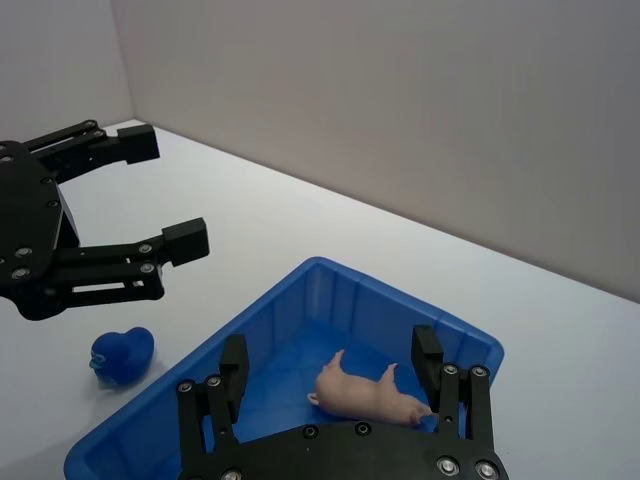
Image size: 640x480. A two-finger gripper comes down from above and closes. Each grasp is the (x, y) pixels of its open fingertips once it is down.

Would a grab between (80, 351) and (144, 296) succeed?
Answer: No

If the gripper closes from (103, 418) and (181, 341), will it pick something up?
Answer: No

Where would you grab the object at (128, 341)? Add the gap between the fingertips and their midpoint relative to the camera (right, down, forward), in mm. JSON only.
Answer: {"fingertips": [[72, 380], [174, 341]], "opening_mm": 81, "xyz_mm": [-160, 100, 328]}

